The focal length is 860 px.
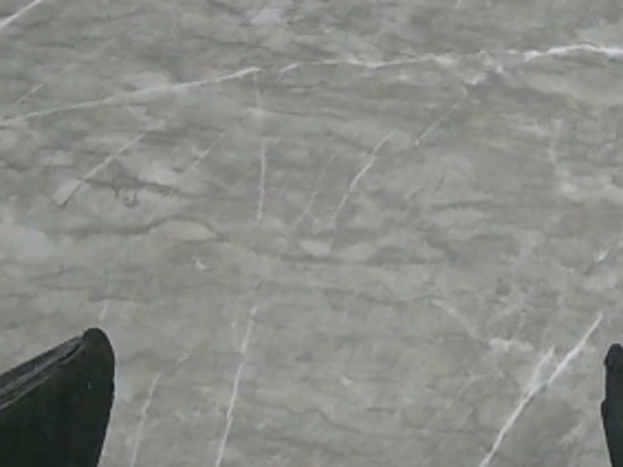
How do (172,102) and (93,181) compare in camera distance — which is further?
(172,102)

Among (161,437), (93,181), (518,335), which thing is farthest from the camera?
(93,181)

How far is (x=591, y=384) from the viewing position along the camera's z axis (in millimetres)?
252

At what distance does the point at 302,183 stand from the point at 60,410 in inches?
6.70

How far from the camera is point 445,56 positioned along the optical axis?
33.2 cm

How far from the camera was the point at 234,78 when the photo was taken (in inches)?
12.51

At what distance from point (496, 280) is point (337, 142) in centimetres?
7.5

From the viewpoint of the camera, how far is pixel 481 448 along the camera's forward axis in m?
0.24

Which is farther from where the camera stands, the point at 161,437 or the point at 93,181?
the point at 93,181

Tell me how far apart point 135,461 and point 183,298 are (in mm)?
52

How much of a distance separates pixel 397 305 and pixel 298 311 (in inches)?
1.21

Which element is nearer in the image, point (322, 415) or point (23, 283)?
point (322, 415)

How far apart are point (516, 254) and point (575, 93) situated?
8.3cm

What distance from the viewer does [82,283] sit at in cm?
26.4

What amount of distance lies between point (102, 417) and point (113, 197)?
14.5 cm

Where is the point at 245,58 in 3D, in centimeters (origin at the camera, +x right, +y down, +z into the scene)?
(-2.4, -6.4, 32.4)

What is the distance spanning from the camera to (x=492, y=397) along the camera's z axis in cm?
24.8

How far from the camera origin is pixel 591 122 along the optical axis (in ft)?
1.04

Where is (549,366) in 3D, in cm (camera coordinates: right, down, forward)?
(7.2, 4.0, 25.5)

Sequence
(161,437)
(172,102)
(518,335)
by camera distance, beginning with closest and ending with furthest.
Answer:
(161,437) < (518,335) < (172,102)

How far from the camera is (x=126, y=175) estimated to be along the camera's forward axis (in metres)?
0.29

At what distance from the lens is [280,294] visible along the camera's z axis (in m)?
0.27

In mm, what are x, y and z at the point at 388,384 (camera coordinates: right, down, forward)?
(23, 44, 250)
